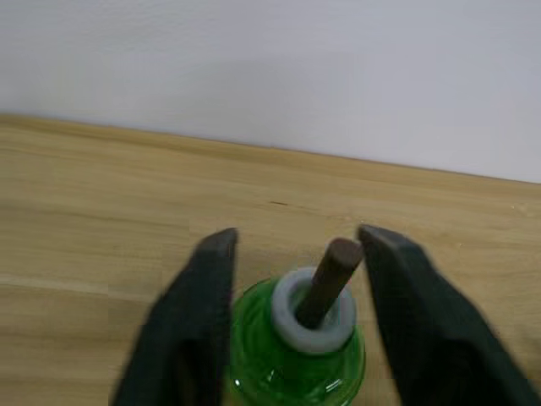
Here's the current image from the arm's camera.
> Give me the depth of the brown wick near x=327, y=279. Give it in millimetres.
Looks like 84 mm.
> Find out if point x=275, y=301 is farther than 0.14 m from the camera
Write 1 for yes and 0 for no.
0
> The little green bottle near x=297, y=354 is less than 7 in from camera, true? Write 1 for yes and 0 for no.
1
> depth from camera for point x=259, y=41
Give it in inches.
Roughly 9.1 in from the viewpoint.
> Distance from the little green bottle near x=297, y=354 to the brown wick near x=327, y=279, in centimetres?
Around 2.0 cm, point to point.
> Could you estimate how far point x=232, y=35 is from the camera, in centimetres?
22.7 cm.
